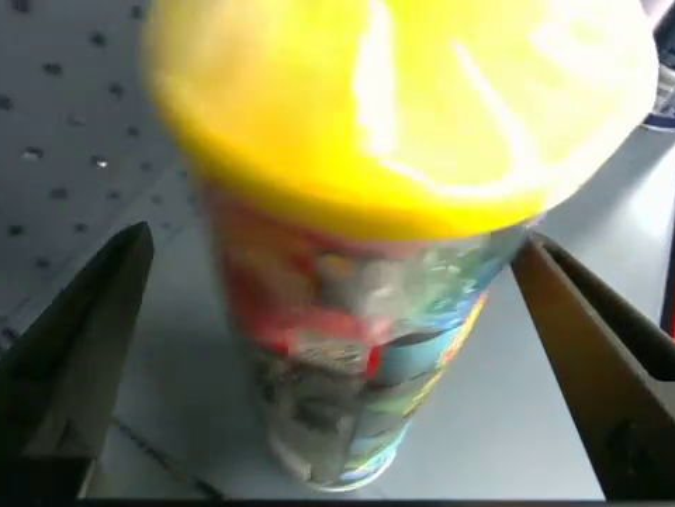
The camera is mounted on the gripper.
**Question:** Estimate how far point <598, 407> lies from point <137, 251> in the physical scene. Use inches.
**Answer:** The distance is about 4.1 in.

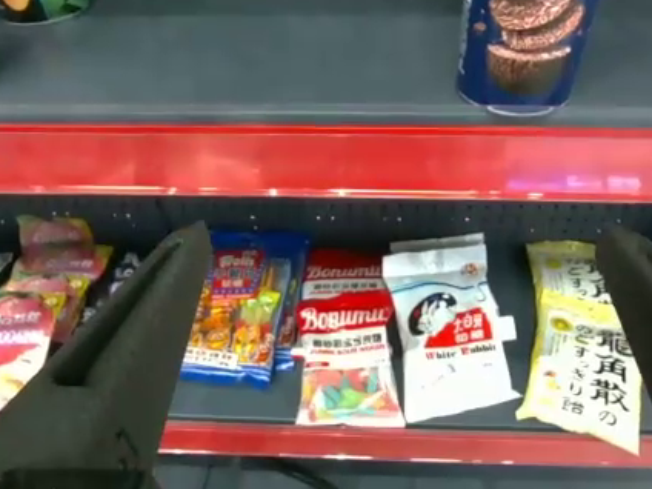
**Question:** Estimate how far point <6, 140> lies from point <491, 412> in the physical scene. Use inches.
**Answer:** The distance is about 20.8 in.

